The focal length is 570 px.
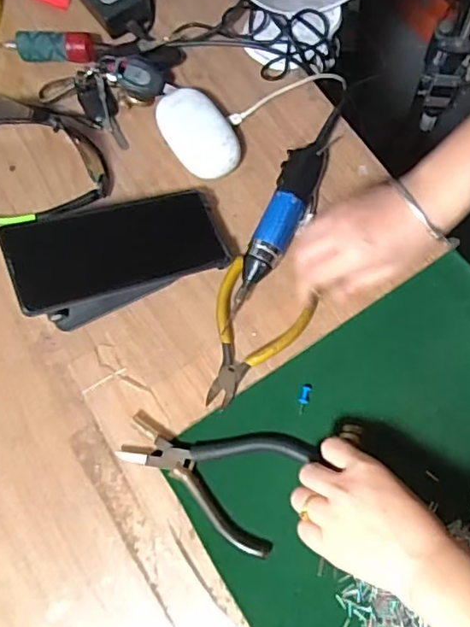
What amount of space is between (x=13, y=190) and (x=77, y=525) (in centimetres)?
30.2

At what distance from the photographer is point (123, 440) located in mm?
485

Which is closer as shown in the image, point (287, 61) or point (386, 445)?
point (386, 445)

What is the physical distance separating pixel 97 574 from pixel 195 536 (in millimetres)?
76

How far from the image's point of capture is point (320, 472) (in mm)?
414

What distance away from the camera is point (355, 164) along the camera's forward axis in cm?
53.5

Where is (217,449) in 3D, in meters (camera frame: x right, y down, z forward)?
(-0.010, 0.106, 0.466)

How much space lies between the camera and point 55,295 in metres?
0.450

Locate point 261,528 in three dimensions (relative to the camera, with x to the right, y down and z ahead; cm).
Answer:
(2.3, 16.5, 45.8)

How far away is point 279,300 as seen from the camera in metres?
0.504

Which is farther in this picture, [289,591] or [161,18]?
[161,18]

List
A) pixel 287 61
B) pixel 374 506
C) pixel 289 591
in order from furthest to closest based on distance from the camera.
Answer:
pixel 287 61
pixel 289 591
pixel 374 506

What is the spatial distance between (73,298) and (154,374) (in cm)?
9.5

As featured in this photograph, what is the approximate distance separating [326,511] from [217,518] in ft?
0.325

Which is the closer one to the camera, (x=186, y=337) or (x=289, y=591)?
(x=289, y=591)

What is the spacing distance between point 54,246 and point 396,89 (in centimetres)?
137.8

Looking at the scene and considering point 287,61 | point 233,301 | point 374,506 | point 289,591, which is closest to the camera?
point 374,506

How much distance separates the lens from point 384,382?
476mm

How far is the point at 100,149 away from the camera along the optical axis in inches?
22.05

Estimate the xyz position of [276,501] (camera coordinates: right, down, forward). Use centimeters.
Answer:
(3.5, 14.6, 45.9)

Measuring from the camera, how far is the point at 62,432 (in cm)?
49.4

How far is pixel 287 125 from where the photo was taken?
0.555 m

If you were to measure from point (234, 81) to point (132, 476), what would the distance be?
0.382 metres
